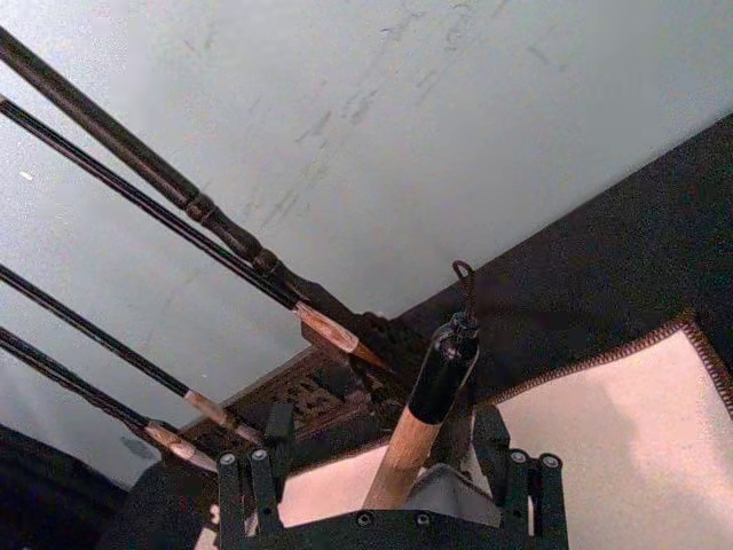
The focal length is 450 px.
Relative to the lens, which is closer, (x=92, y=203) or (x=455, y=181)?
(x=455, y=181)

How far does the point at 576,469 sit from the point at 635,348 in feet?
0.215

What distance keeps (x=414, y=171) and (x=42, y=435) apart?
2.988 ft

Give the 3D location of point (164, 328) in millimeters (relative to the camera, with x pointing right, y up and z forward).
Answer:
(-248, -66, 558)

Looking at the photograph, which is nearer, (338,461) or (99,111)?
(99,111)

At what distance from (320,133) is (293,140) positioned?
0.024 m

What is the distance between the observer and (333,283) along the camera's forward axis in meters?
0.451

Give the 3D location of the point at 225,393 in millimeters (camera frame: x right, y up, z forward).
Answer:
(-193, -165, 627)

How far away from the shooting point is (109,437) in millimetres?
801

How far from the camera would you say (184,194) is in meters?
0.210

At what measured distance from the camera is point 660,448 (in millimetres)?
188

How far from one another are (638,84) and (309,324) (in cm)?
25.5

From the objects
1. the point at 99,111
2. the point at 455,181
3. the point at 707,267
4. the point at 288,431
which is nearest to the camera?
the point at 288,431

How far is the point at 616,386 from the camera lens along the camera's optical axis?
218 millimetres

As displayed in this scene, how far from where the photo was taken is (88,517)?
0.877 m

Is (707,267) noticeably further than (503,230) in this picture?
No

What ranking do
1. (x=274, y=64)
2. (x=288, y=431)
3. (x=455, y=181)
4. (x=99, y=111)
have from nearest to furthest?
(x=288, y=431) → (x=99, y=111) → (x=274, y=64) → (x=455, y=181)

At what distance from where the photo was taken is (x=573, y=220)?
0.329 m

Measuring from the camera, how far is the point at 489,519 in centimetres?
20.4

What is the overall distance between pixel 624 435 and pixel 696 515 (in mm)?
40

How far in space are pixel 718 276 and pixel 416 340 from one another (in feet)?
0.529

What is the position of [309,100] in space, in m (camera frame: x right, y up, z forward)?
(-0.040, 0.130, 0.335)

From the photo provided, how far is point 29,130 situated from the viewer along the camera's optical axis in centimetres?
19.2
